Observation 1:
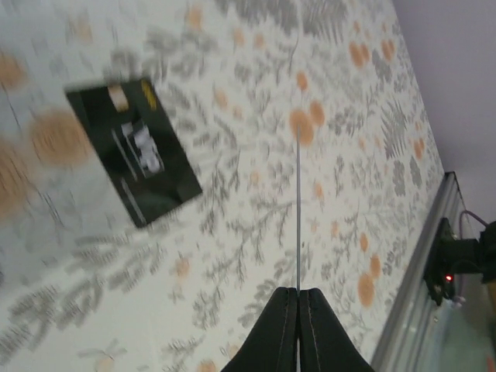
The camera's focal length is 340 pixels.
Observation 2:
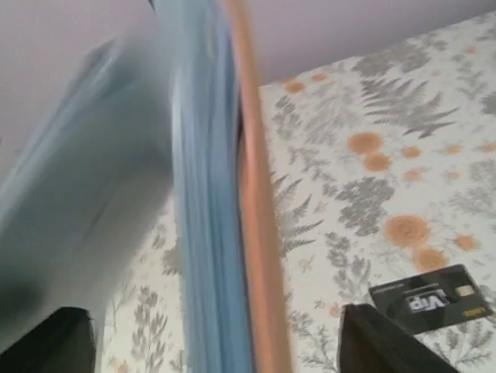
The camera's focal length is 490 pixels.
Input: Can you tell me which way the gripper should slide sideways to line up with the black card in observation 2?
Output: right
